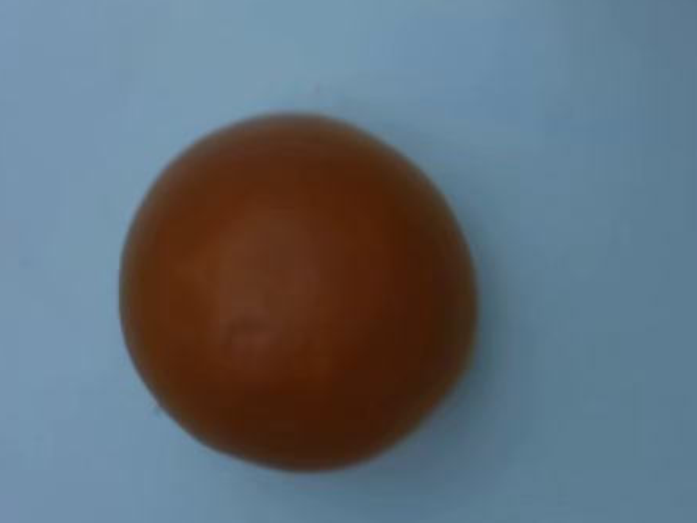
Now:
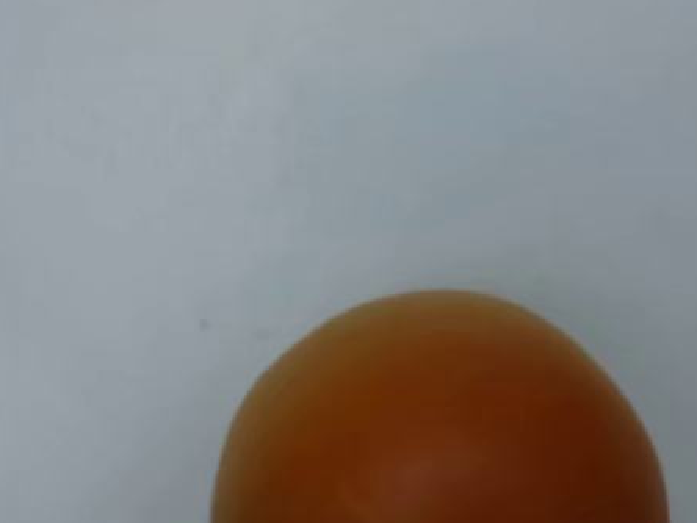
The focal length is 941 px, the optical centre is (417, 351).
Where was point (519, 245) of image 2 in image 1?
[335, 75]
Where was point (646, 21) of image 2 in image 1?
out of view
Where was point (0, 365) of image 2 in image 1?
out of view
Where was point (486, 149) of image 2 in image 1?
[284, 7]
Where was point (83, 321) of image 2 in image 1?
[31, 233]
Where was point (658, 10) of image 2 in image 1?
out of view
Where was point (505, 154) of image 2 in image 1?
[299, 6]
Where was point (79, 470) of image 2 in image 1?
[64, 348]
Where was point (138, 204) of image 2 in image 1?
[41, 132]
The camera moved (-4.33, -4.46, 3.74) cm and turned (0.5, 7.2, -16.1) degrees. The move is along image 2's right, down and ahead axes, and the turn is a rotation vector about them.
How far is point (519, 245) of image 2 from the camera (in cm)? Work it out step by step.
Same point in image 1: (335, 75)
Lens distortion: small
Corrected for the turn = (335, 75) rotated by (-0.5, -7.2, 16.1) degrees = (296, 51)
Disparity in x = 296 − 519 = -223 px
Pixels from centre = 296 − 417 = -121 px
Depth = (focal length × move right − pixels from centre × move ahead) / disparity = (941 × (-4.33) − (-121) × 3.74) / (-223) = (-4074.53 − (-452.54)) / (-223) = -3621.99 / (-223) = 16.2 cm
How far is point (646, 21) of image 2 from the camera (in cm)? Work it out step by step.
Same point in image 1: out of view, so can't triangulate
Depth ≈ 15.7 cm
